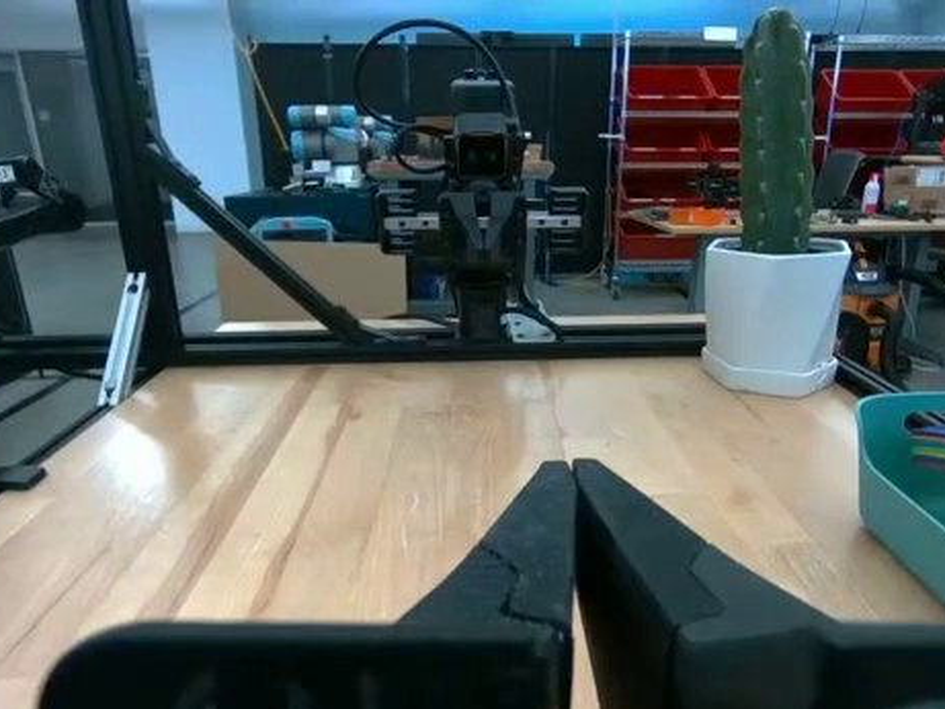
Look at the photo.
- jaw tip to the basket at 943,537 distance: 326 mm
